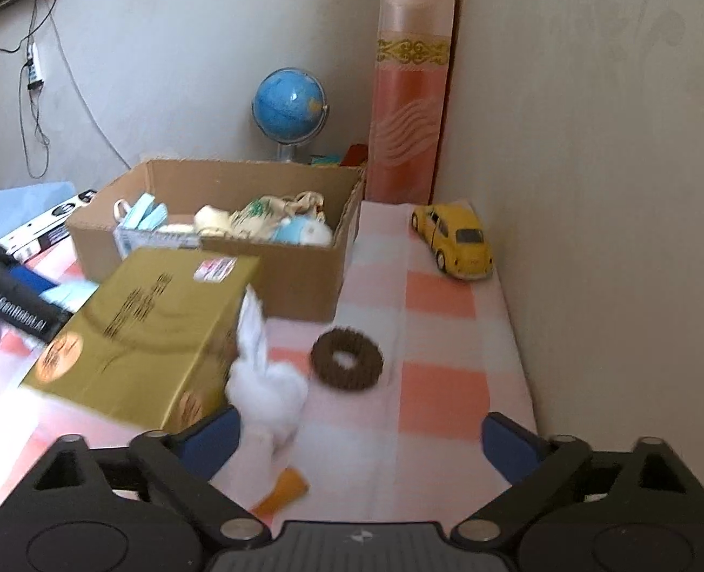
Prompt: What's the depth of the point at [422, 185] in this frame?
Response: 0.845 m.

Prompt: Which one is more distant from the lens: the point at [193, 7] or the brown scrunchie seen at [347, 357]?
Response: The point at [193, 7].

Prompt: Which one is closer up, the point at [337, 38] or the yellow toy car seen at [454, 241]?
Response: The yellow toy car seen at [454, 241].

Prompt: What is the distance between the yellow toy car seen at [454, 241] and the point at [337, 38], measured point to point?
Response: 0.982 m.

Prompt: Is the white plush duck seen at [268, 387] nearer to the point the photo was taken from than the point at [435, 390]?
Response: Yes.

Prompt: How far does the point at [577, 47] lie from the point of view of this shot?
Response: 0.198 m.

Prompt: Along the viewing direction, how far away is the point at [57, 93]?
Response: 1.095 m.

